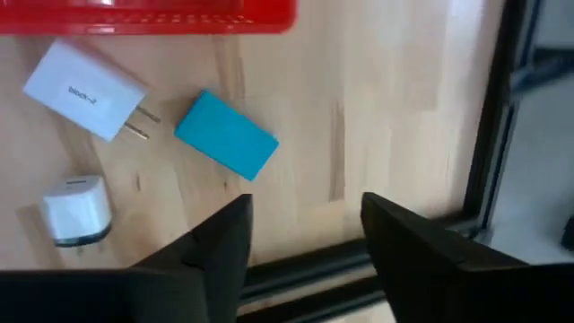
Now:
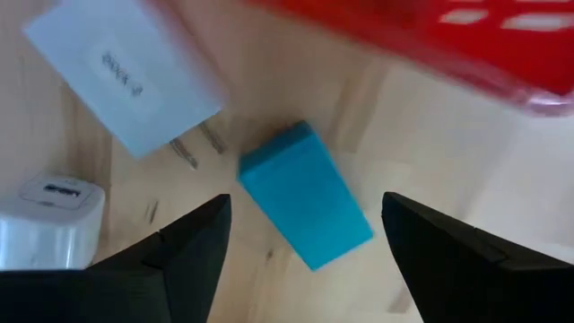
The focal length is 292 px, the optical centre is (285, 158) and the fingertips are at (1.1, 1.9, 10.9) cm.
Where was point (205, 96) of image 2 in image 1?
[130, 90]
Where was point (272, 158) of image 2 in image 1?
[188, 114]
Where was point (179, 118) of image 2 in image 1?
[122, 108]
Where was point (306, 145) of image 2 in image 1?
[204, 100]
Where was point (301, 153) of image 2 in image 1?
[204, 105]
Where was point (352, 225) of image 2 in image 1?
[262, 141]
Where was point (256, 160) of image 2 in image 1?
[180, 118]
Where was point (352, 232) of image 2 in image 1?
[264, 146]
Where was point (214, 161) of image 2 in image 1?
[158, 130]
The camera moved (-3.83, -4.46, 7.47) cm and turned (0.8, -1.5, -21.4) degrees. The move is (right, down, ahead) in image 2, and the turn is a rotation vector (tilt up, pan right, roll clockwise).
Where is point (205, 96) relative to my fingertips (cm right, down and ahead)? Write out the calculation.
Match in image 1: (130, 90)
Lens distortion: small
Corrected for the turn = (130, 90) rotated by (-0.8, 1.5, 21.4) degrees = (174, 45)
Shift in y = 45 − 96 = -51 px
Pixels from centre = 45 − 158 = -113 px
Depth = (focal length × move down − pixels from centre × move ahead) ÷ shift = (292 × (-4.46) − (-113) × 7.47) ÷ (-51) = (-1302.32 − (-844.11)) ÷ (-51) = -458.21 ÷ (-51) = 9.0 cm
Right of the camera = (x − centre x) × depth ÷ focal length = (205 − 285) × 9.0 ÷ 292 = -2.5 cm
Down from the camera = (y − centre y) × depth ÷ focal length = (96 − 158) × 9.0 ÷ 292 = -1.9 cm
Offset = (right, down, depth) − fingertips = (-2.5, -1.9, 9.0) − (1.1, 1.9, 10.9) = (-3.6, -3.8, -1.9) cm
Between the fingers? no
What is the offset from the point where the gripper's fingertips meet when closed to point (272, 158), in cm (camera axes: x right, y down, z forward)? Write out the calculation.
Match in image 1: (188, 114)
Lens distortion: small
Corrected for the turn = (188, 114) rotated by (-0.8, 1.5, 21.4) degrees = (218, 88)
Shift in y = 88 − 158 = -70 px
Pixels from centre = 88 − 158 = -70 px
Depth = (focal length × move down − pixels from centre × move ahead) ÷ shift = (292 × (-4.46) − (-70) × 7.47) ÷ (-70) = (-1302.32 − (-522.9)) ÷ (-70) = -779.42 ÷ (-70) = 11.1 cm
Right of the camera = (x − centre x) × depth ÷ focal length = (272 − 285) × 11.1 ÷ 292 = -0.5 cm
Down from the camera = (y − centre y) × depth ÷ focal length = (158 − 158) × 11.1 ÷ 292 = 0.0 cm
Offset = (right, down, depth) − fingertips = (-0.5, 0.0, 11.1) − (1.1, 1.9, 10.9) = (-1.6, -1.9, 0.2) cm
Between the fingers? maybe
